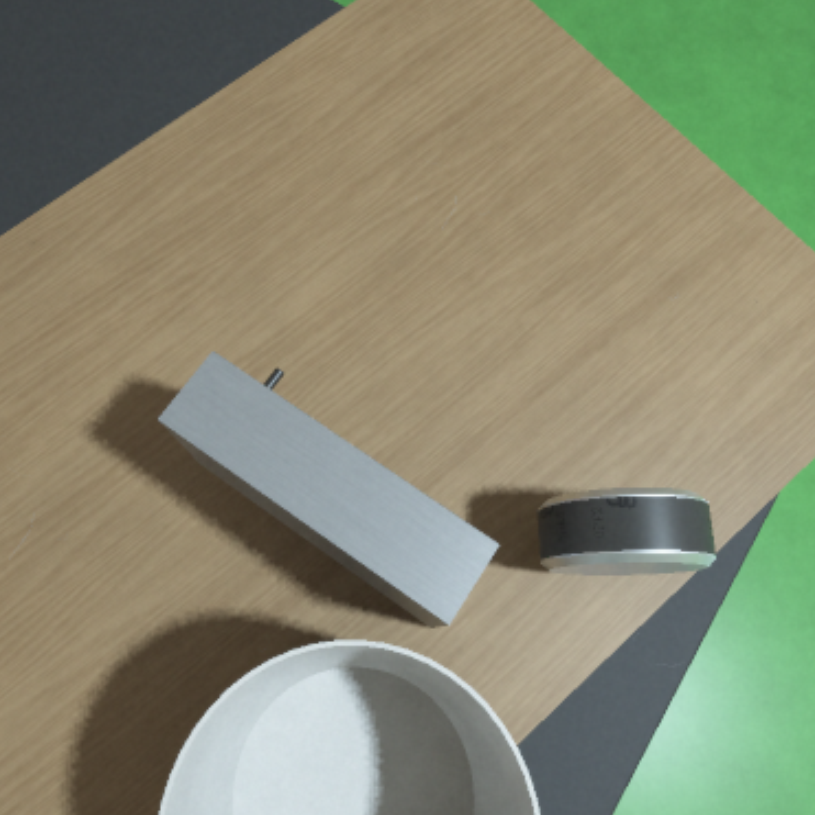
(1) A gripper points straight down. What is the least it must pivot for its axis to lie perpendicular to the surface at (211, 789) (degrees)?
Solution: 80
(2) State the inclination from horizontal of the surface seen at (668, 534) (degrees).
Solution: 10
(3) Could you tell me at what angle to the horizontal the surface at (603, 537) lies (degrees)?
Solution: 31
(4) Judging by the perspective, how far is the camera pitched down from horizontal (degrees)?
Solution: 73
